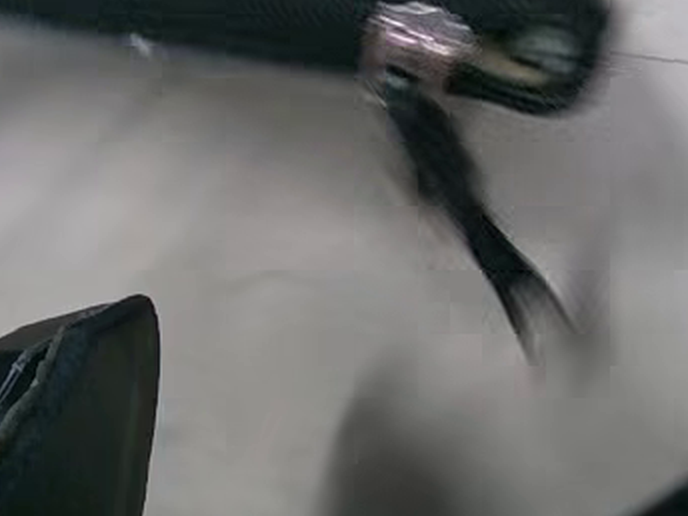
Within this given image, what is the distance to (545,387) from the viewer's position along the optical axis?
13.5 cm

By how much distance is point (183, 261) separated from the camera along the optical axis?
0.17 meters

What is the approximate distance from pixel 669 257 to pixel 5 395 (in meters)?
0.12

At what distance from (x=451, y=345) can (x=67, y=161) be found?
0.11 meters

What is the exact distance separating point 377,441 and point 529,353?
0.03 metres

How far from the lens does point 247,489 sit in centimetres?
13.6

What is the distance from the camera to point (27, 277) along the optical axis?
0.18 metres

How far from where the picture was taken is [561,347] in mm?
138

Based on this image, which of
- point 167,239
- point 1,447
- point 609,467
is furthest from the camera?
point 167,239

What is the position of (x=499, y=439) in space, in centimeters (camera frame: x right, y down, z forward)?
(2.6, 3.0, 13.2)

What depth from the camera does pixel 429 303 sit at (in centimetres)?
14.9

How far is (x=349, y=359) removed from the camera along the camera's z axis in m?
0.15

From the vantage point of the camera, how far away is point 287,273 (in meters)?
0.16

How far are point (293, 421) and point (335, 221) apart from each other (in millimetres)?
44

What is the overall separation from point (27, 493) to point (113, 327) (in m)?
0.02

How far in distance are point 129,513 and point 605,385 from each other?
0.268 ft

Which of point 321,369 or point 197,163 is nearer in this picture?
point 321,369

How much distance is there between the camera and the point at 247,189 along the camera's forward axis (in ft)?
0.58

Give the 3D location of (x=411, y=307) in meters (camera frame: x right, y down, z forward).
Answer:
(0.013, 0.009, 0.150)

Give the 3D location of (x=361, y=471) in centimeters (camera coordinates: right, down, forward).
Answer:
(0.3, 3.6, 13.4)

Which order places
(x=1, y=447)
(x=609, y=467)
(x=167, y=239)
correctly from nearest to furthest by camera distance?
(x=1, y=447) < (x=609, y=467) < (x=167, y=239)

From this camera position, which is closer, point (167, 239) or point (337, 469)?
point (337, 469)
